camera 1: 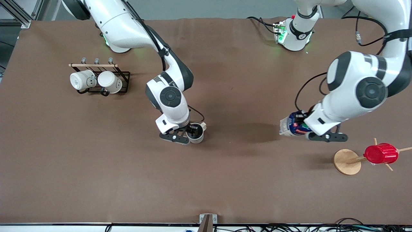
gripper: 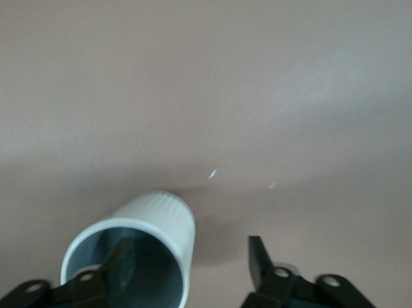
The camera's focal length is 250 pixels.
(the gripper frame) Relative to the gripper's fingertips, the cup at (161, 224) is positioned 20mm left, 12mm up and 5mm forward.
